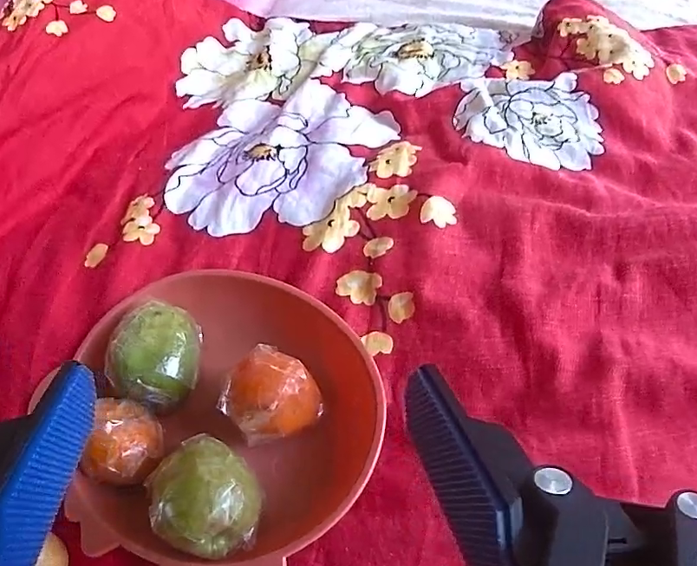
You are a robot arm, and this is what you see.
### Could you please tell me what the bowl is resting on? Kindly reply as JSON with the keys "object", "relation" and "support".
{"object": "bowl", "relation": "on", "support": "red floral fabric"}

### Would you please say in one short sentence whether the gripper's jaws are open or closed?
The gripper's jaws are open.

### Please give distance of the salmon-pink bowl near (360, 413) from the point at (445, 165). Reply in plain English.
Straight-line distance, the salmon-pink bowl near (360, 413) to the point at (445, 165): 155 millimetres.

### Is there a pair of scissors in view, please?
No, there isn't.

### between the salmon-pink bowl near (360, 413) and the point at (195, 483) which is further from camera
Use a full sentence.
Measured from the camera, the farther of the salmon-pink bowl near (360, 413) and the point at (195, 483) is the salmon-pink bowl near (360, 413).

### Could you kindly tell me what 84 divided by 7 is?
It is 12.

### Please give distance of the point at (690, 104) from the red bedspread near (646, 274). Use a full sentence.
Taking depth into account, the point at (690, 104) and the red bedspread near (646, 274) are 188 millimetres apart.

